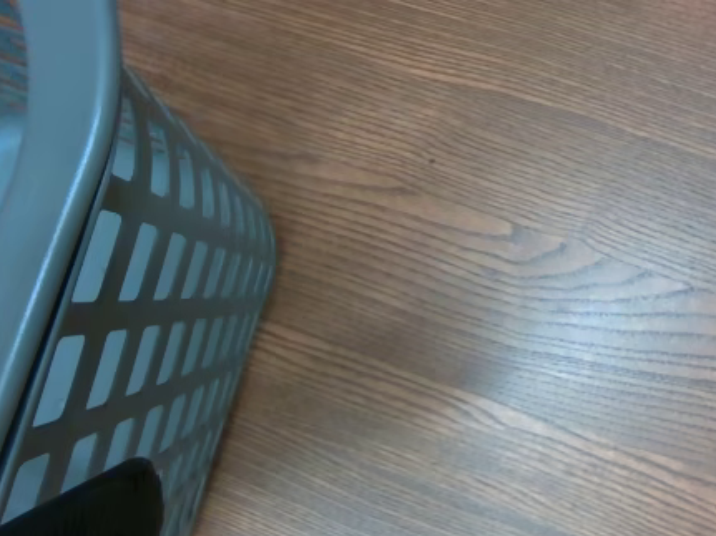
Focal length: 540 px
Tell me whether the basket seen at [34, 380] sits left of the fingers. (yes/no)
=> Yes.
Moving forward 3.8 in along where it's aimed, does the hand stay short of the basket seen at [34, 380]? (yes/no)
=> No.
